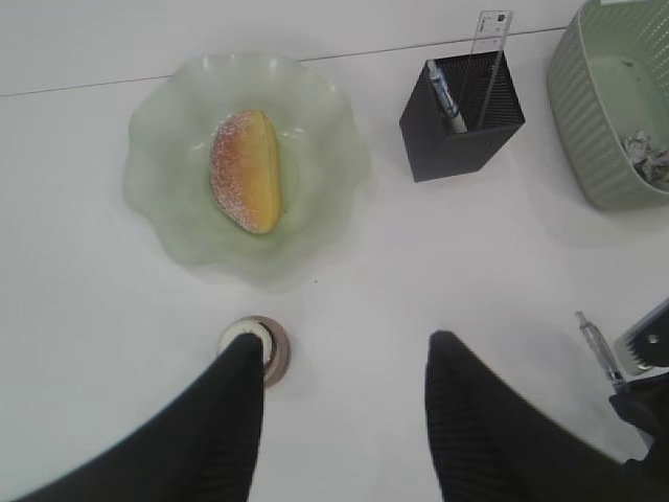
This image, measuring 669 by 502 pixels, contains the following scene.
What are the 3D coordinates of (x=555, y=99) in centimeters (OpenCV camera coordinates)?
(23.2, -14.2, 54.6)

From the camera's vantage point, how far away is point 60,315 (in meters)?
0.47

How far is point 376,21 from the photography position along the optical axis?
1.905 ft

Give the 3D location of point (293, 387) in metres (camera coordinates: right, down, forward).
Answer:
(-0.038, 0.138, 0.465)

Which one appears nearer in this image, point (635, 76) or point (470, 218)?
point (470, 218)

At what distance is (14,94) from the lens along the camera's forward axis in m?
0.52

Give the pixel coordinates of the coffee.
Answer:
(238, 332)

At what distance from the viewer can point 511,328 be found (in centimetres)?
49.6

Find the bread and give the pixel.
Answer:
[248, 170]

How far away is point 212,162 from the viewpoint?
460 millimetres

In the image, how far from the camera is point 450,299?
49.9 cm

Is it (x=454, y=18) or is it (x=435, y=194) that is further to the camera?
(x=454, y=18)

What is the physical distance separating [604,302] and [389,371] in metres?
0.23

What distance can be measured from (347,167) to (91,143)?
0.843 ft

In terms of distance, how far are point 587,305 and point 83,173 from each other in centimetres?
51.1

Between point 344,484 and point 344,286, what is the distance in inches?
6.81

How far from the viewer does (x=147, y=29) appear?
0.55 m

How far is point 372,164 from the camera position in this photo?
533mm

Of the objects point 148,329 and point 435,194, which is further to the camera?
point 435,194

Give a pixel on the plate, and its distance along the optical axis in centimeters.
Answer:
[158, 141], 47.8 centimeters
